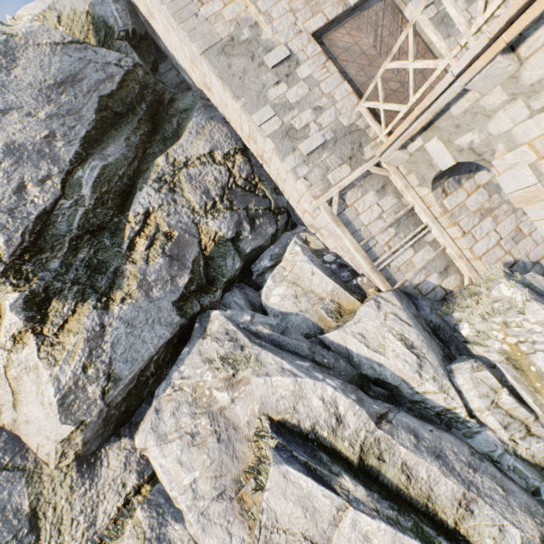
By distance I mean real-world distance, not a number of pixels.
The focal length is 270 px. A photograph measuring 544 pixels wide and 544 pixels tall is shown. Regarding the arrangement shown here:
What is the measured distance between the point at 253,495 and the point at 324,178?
25.3 ft

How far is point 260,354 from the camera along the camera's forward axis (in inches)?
253

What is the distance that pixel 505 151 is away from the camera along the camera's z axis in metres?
5.12

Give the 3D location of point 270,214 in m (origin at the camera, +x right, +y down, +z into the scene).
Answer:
(-0.04, -1.95, 9.26)

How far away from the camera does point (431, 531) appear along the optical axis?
15.0 ft

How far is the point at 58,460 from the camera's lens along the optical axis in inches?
278

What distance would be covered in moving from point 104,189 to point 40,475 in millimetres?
7765

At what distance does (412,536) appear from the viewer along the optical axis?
14.6 feet

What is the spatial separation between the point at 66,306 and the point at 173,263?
108 inches

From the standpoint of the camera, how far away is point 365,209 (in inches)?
309

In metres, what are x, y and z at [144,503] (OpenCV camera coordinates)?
(-2.98, 5.40, 6.34)

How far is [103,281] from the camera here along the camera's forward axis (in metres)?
7.25

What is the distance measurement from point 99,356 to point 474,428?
846cm

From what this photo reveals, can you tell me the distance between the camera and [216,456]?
5934mm

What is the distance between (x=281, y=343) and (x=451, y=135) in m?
6.06

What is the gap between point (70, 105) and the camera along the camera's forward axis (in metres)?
7.89

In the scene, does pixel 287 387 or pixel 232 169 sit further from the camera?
pixel 232 169

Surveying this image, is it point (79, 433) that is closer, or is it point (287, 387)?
point (287, 387)

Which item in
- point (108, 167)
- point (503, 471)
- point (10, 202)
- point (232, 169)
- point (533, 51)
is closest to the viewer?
point (533, 51)

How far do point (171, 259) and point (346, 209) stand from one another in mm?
5178

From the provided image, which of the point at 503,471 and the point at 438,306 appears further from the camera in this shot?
the point at 438,306

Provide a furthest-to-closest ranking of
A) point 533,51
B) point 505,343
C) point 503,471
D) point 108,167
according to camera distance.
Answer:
point 108,167 → point 505,343 → point 503,471 → point 533,51

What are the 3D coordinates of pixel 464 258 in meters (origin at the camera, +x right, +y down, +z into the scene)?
(5.50, -0.38, 7.77)
